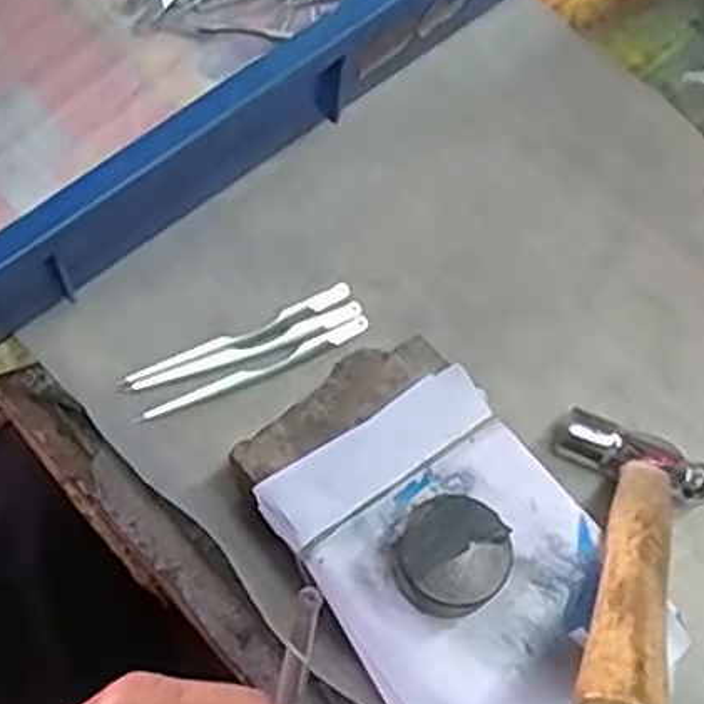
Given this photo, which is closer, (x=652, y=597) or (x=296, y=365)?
(x=652, y=597)

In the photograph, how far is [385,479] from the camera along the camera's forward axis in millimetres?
356

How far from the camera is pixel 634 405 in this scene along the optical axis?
0.420 meters

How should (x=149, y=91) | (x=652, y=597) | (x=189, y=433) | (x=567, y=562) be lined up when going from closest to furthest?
(x=652, y=597) → (x=567, y=562) → (x=189, y=433) → (x=149, y=91)

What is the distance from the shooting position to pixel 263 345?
41.8 cm

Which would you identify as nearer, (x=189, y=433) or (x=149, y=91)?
(x=189, y=433)

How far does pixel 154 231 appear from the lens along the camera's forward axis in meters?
0.428

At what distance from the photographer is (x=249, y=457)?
36.2cm

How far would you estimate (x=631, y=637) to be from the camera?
0.293 metres

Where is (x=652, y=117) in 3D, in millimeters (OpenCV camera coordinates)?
(138, -107, 473)

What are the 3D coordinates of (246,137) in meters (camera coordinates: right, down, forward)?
(-0.045, -0.089, 0.415)

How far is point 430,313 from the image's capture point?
16.89 inches

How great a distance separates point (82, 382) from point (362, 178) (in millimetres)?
155

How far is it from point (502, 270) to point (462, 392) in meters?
0.085

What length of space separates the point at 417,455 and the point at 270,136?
16.4cm

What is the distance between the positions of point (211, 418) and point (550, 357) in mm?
146

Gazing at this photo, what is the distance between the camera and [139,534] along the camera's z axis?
0.393 metres

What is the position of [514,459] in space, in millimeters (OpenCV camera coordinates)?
(59, 40, 365)

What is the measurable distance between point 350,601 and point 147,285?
0.560 ft

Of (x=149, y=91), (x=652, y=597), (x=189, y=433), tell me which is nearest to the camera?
(x=652, y=597)

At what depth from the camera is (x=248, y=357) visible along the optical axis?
416mm

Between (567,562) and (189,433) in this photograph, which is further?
(189,433)

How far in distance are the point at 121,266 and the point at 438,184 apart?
0.146 metres
